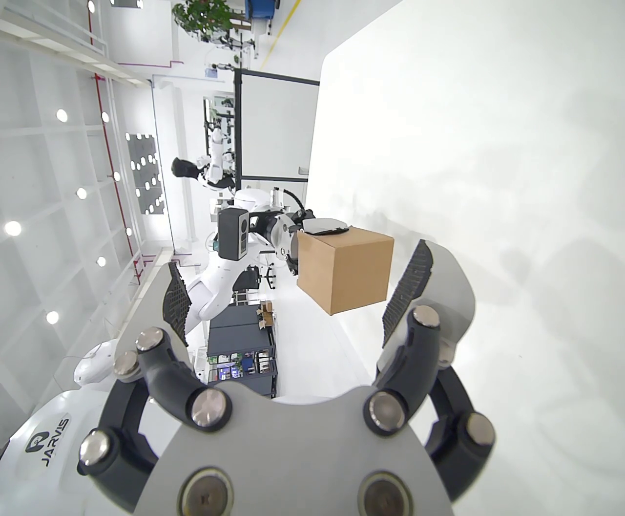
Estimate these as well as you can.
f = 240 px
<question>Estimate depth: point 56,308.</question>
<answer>407.1 centimeters.</answer>
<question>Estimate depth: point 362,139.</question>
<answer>43.5 centimeters.</answer>
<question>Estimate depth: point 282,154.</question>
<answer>91.4 centimeters.</answer>
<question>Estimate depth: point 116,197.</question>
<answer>572.9 centimeters.</answer>
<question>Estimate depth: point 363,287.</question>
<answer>27.1 centimeters.</answer>
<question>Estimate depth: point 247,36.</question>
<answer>461.2 centimeters.</answer>
